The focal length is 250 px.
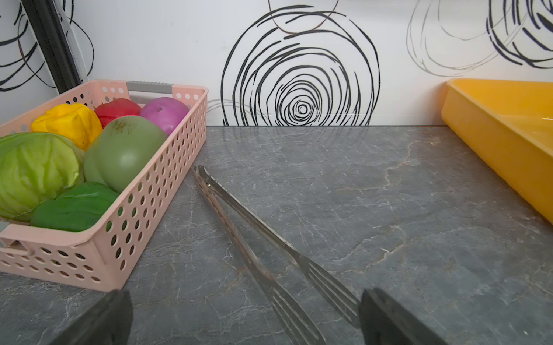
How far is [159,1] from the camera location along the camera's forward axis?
0.381m

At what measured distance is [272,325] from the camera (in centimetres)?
21.1

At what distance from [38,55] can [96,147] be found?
0.274m

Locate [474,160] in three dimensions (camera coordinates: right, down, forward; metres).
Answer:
(0.305, -0.020, 0.434)

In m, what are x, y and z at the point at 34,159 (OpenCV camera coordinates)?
(-0.242, -0.012, 0.215)

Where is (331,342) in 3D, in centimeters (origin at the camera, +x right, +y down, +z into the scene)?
(4.1, 12.4, 20.8)

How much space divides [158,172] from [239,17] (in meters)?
0.310

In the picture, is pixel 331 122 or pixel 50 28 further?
pixel 331 122

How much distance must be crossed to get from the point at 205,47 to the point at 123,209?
1.116 feet

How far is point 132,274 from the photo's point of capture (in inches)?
8.82

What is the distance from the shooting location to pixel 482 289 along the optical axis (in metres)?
0.261

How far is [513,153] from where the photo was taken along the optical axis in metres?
0.362

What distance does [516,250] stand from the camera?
302mm

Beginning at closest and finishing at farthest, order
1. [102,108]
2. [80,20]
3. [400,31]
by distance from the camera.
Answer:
[102,108] < [80,20] < [400,31]

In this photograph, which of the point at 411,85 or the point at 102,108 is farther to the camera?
the point at 411,85

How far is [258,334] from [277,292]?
0.120 ft

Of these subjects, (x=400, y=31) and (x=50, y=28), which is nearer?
(x=50, y=28)

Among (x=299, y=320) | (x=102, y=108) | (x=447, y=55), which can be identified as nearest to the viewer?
(x=299, y=320)

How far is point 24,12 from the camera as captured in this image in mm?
320

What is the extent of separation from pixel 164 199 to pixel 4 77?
11.76 inches

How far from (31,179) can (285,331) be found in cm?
26.9

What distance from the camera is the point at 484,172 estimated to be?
0.410m

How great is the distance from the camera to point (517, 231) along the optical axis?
1.059ft
